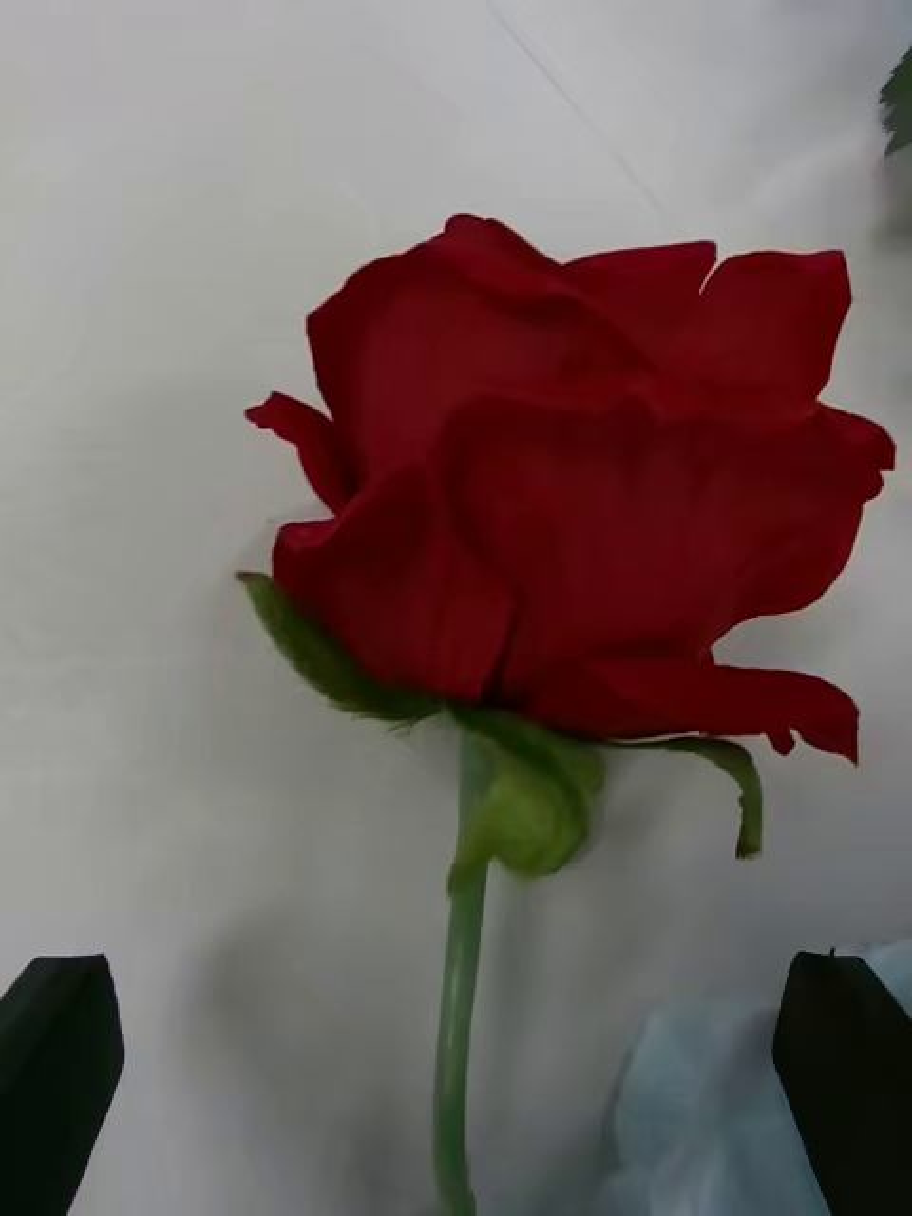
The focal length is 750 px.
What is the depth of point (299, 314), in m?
0.15
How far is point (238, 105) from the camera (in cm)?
15.9
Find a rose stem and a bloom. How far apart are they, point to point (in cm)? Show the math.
Rose stem: pixel (456, 1026), depth ≈ 13.2 cm
Bloom: pixel (570, 498), depth ≈ 8.0 cm
Offset in the image plane ≈ 8.7 cm
Depth offset = 13.2 - 8.0 = 5.2 cm
Straight-line distance = √(offset in the image plane² + depth offset²) = √(8.7² + 5.2²) = 10.1 cm
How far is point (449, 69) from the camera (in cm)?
16.6
